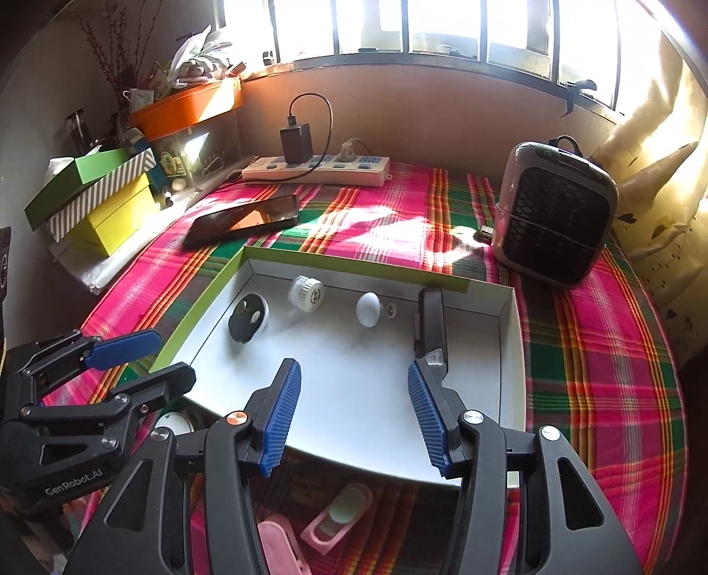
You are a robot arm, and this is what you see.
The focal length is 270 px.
Is the white cap at x=305, y=292's width under 4 cm? Reply YES or NO.
YES
Looking at this photo, is the small heater or the orange plastic tub farther from where the picture was taken?
The orange plastic tub
